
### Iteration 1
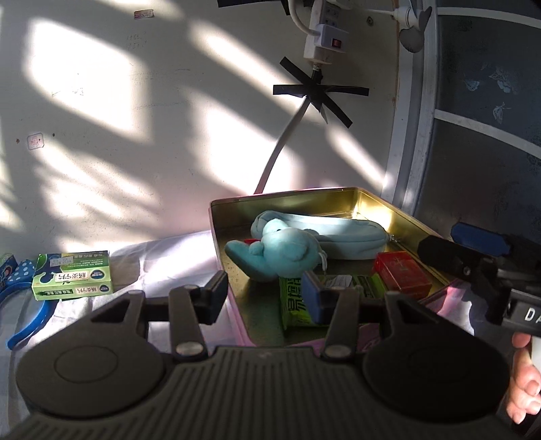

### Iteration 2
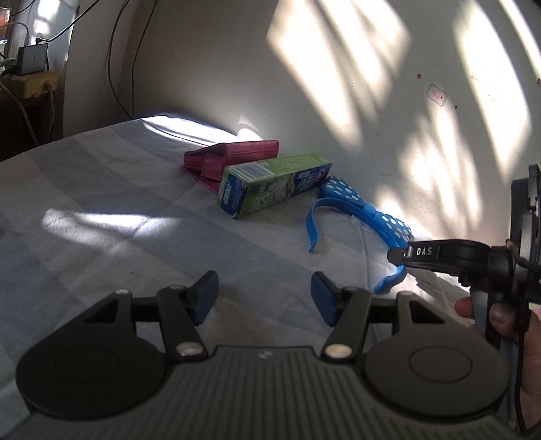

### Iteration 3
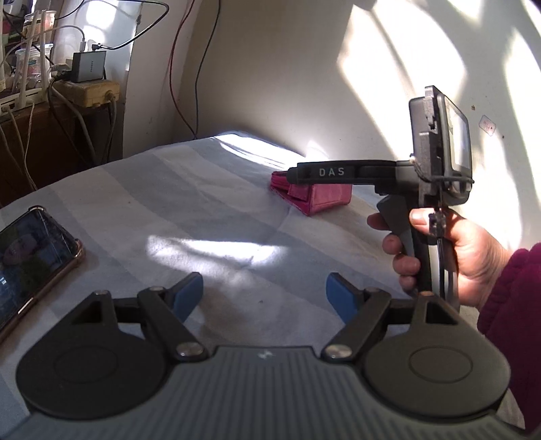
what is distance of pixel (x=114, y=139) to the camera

391 millimeters

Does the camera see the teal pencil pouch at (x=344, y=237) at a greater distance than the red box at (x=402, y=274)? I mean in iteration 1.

Yep

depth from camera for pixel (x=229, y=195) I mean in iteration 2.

217 millimeters

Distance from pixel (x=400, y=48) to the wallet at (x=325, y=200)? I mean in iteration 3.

277 millimeters

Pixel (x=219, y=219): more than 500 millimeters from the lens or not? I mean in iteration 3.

Nope

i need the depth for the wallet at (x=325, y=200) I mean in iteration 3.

274 millimeters

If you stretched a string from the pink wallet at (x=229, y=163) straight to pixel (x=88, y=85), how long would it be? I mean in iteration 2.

373 millimeters

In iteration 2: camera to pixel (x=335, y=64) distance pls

309 millimeters

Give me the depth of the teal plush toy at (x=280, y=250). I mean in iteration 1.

262 millimeters

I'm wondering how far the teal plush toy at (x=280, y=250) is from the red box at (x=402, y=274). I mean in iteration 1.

170 millimeters

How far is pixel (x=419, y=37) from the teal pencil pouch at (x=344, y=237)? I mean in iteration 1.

369 millimeters

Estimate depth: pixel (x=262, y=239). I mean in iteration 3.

214 millimeters

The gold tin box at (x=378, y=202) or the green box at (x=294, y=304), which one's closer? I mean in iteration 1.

The green box

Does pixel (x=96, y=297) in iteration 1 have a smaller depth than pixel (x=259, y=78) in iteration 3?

Yep

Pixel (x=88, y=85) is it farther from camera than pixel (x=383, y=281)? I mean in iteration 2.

Yep

